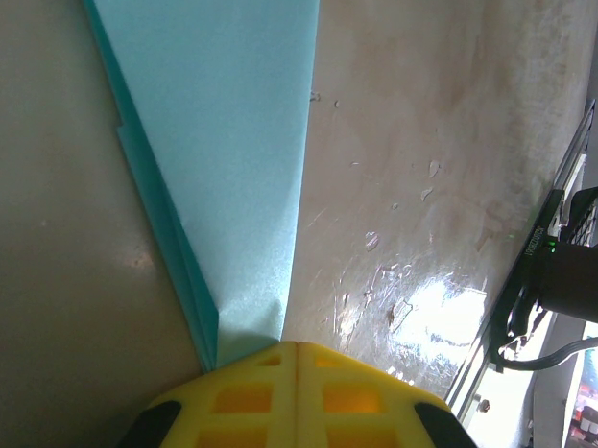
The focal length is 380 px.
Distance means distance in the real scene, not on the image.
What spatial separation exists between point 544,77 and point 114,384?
0.315 meters

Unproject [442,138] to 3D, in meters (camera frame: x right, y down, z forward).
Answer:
(0.056, -0.033, 0.147)

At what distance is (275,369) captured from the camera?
0.076 meters

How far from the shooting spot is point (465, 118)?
0.162m

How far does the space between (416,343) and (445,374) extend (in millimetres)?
64

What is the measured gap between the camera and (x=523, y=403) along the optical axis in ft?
1.723

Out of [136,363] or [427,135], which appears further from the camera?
[427,135]

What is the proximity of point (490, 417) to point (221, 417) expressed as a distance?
36.9 cm

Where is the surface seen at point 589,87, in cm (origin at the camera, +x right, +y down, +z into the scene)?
(37.5, -17.6, 48.8)

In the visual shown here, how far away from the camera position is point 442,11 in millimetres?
128

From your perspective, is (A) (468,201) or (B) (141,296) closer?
(B) (141,296)

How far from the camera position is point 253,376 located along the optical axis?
7.4 cm

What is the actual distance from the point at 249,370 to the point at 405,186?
84 mm

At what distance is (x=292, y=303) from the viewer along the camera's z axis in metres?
0.095

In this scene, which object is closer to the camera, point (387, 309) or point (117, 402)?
point (117, 402)

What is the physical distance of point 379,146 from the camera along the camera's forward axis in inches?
4.44

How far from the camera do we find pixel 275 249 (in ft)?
0.261
